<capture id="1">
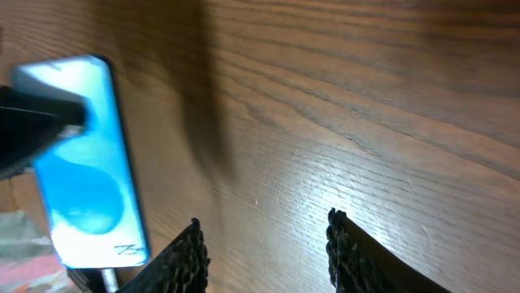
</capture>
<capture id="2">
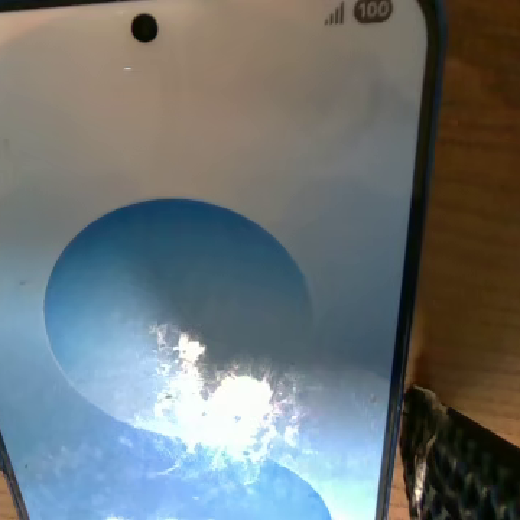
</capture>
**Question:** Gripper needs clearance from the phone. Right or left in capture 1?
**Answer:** Right.

